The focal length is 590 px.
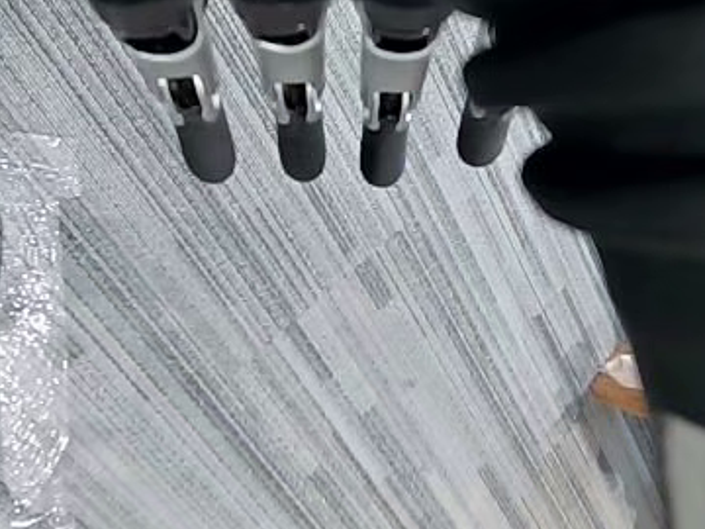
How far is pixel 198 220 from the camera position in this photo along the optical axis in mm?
596

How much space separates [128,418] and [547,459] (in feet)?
2.179

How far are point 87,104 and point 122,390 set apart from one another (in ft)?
0.902

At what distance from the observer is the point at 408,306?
75.4 cm

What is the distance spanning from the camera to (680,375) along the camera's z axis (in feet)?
0.230

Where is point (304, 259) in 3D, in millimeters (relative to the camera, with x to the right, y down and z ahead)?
(-54, -6, 666)

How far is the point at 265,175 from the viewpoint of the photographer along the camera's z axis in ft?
2.052

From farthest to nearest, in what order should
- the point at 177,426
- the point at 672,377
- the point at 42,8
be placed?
1. the point at 177,426
2. the point at 42,8
3. the point at 672,377

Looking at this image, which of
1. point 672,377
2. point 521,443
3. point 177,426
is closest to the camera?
point 672,377

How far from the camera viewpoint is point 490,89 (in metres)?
0.069

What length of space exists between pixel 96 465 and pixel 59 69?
1.223ft

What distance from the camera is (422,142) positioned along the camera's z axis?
0.719 m

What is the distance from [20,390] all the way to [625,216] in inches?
23.25

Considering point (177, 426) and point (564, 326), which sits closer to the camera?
point (177, 426)

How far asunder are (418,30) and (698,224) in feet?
0.300

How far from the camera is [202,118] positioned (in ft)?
0.488

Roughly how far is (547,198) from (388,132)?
11.0cm

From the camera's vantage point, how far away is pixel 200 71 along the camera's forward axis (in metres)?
0.132

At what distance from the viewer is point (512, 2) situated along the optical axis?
60 millimetres

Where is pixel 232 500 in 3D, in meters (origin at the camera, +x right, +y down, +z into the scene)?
(-0.133, 0.259, 0.666)

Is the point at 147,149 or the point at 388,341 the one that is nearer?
the point at 147,149

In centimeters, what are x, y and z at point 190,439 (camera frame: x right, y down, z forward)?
(-17.1, 18.4, 63.2)

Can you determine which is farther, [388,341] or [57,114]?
[388,341]
